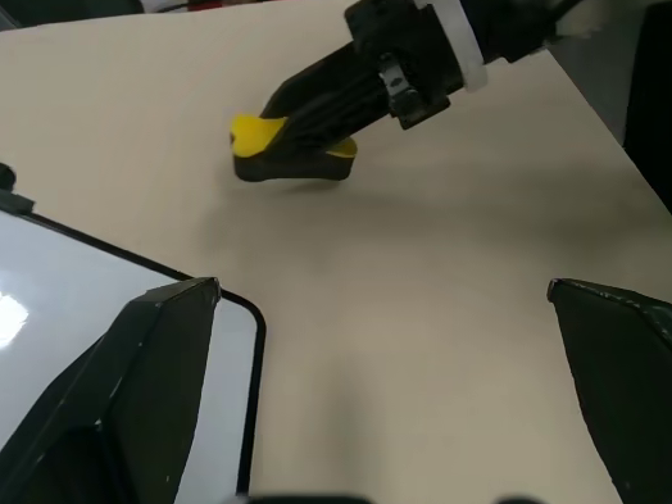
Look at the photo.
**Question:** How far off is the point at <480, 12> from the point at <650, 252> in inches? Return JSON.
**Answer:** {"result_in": 5.6}

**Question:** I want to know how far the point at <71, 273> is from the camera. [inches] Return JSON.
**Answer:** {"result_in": 7.7}

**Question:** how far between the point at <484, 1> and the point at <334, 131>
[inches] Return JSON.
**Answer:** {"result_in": 3.4}

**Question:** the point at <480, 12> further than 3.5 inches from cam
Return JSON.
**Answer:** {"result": true}

